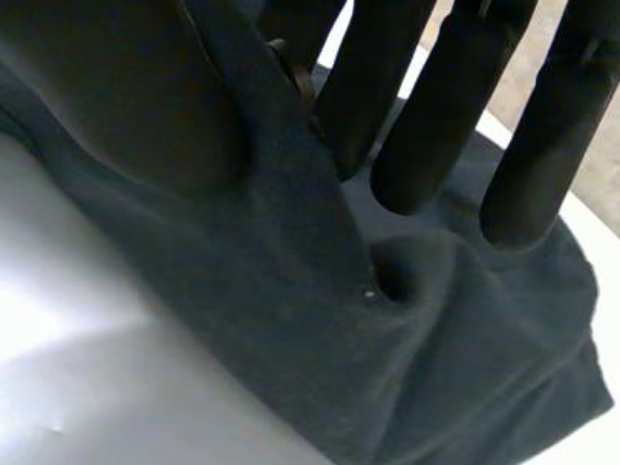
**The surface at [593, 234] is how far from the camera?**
58.0cm

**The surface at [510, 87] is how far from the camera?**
68.7cm

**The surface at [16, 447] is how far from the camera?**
15.2cm

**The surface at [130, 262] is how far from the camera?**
20.4cm

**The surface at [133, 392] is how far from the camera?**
17.6cm

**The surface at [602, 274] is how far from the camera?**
50.4cm

